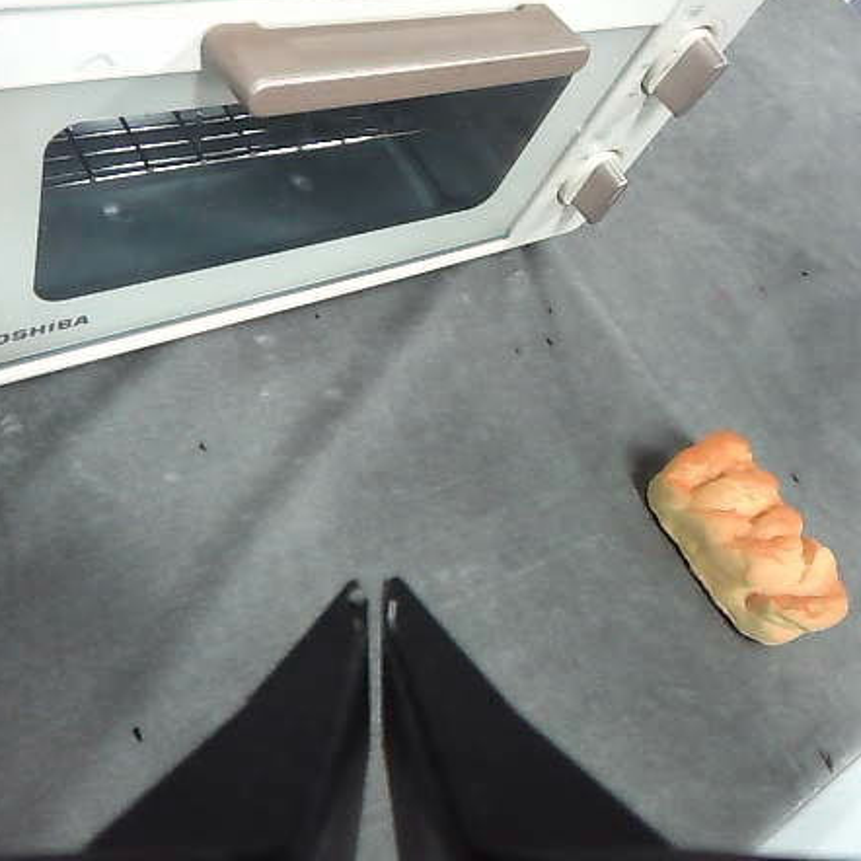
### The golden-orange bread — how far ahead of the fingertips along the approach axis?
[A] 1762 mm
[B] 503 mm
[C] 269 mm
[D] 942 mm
[C]

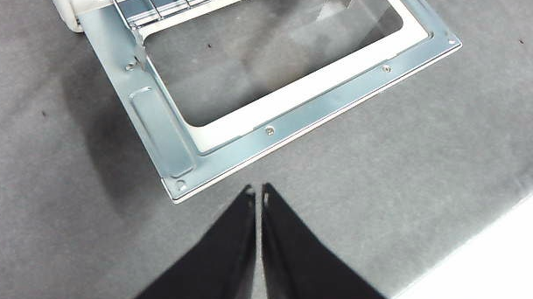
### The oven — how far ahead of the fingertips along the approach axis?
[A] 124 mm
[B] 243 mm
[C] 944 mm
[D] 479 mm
[B]

